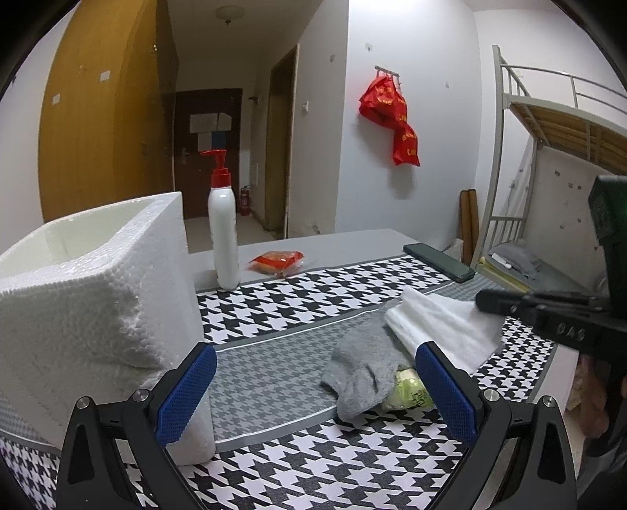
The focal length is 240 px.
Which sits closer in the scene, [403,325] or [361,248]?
[403,325]

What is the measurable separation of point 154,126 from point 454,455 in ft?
8.859

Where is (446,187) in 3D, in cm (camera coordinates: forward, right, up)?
(176.5, 112.9, 73.2)

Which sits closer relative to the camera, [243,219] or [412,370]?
[412,370]

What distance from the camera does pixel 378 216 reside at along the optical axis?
1571 millimetres

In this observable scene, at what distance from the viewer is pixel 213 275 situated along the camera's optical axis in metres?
0.377

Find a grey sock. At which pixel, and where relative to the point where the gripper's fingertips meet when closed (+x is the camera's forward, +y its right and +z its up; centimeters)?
(364,368), offset (5.6, 4.1, -4.5)

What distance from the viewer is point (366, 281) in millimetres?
390

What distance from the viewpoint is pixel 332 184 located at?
4.627 feet

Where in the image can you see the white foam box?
(90, 297)

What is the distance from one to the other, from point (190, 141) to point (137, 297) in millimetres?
3856

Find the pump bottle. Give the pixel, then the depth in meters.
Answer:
[224, 232], 0.302 meters

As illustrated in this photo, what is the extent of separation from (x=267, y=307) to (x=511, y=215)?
236.8cm

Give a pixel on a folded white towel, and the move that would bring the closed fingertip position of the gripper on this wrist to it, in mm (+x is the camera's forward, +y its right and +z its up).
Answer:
(439,321), offset (59, 109, -8)

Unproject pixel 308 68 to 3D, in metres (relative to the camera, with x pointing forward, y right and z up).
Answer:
(1.370, -0.055, 1.582)

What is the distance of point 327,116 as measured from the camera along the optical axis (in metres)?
1.298

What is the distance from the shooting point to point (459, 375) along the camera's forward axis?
0.076 m

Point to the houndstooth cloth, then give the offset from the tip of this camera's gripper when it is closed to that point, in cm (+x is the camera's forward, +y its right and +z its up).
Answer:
(297, 310), offset (18.3, -2.3, -1.4)

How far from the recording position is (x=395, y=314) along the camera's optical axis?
8.82 inches

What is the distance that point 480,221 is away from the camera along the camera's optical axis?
1973 millimetres

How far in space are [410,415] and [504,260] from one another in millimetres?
1507

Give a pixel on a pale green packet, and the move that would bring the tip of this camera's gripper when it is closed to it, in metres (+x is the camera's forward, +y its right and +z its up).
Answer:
(407, 392), offset (0.034, 0.073, -0.060)

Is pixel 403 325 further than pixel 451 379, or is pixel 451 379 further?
pixel 403 325
